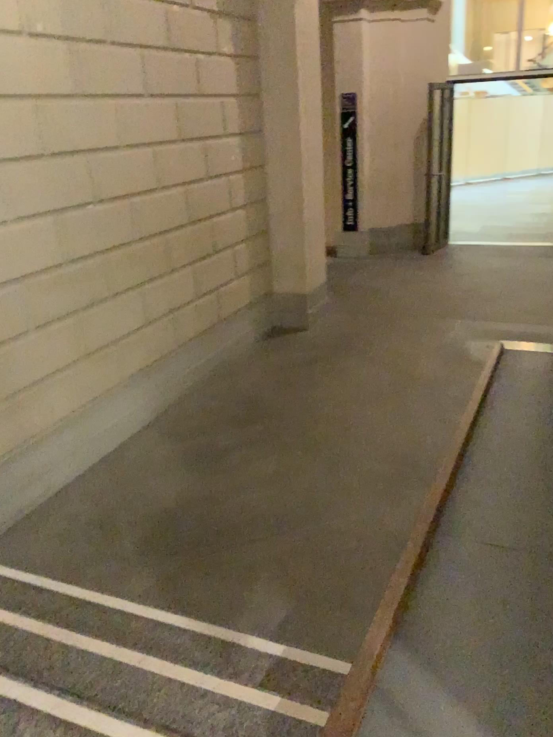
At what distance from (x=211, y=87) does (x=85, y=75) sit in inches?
58.1

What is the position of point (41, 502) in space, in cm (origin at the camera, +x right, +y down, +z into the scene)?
(-126, 72, 345)

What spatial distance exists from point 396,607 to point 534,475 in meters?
1.27

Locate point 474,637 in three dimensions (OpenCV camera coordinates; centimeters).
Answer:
(61, 83, 198)

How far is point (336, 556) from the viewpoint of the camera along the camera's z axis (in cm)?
293

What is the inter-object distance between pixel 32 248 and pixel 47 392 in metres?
0.77

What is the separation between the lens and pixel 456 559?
7.82 ft

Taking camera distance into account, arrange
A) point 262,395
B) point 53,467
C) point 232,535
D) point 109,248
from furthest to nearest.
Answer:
point 262,395 → point 109,248 → point 53,467 → point 232,535

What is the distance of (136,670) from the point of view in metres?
2.06

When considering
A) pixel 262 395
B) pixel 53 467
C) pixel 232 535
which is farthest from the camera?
pixel 262 395

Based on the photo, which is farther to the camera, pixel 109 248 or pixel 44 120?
pixel 109 248

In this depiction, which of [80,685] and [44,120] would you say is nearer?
[80,685]

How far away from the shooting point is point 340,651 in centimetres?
237

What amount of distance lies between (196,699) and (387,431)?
2.39 meters

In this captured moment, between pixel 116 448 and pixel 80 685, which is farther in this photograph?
pixel 116 448

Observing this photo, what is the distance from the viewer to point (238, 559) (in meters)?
2.95

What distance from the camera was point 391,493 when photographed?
134 inches

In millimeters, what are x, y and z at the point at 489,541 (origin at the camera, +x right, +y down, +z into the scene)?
(829, 674, 2486)

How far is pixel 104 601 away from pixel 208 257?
299 centimetres

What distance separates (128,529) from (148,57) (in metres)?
2.85

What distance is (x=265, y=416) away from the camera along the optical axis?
4350 mm

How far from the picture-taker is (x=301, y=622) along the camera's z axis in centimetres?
254

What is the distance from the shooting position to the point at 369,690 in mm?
1767
